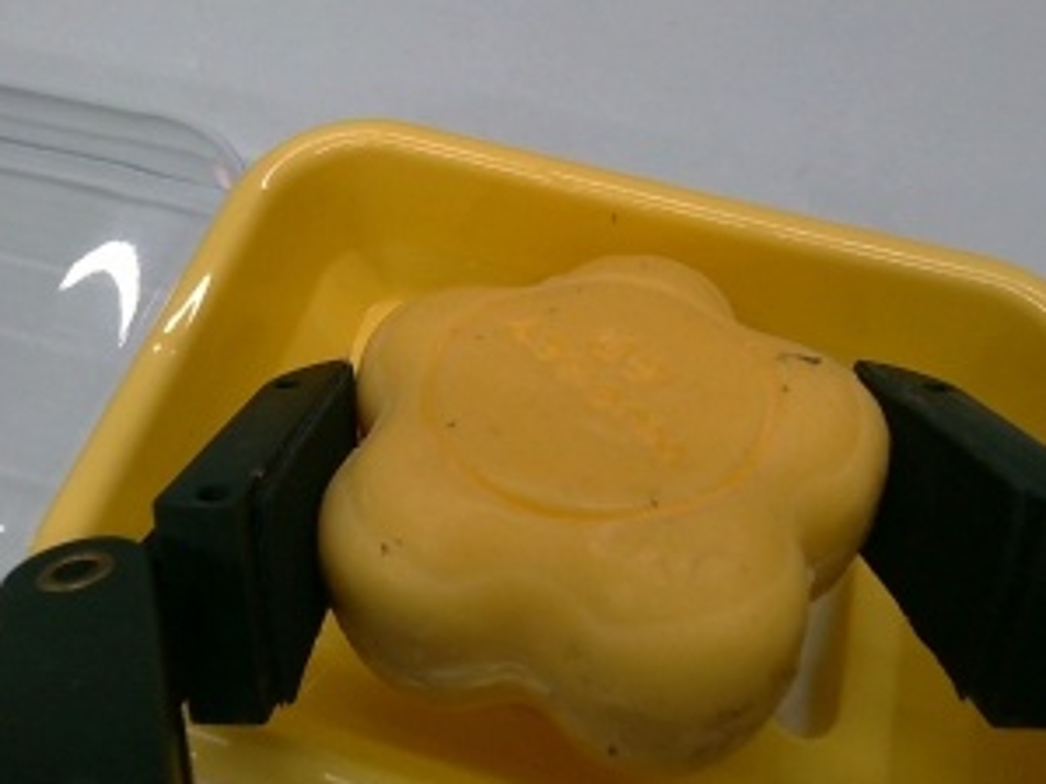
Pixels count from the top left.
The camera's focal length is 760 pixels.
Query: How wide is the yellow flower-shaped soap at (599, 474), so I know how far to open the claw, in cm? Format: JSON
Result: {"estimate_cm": 5.3}
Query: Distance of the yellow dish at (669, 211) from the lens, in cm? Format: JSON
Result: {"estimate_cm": 11.0}
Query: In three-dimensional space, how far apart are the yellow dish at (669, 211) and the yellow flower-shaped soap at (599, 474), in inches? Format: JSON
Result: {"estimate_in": 2.1}
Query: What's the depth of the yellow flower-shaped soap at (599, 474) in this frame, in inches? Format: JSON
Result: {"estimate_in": 2.7}
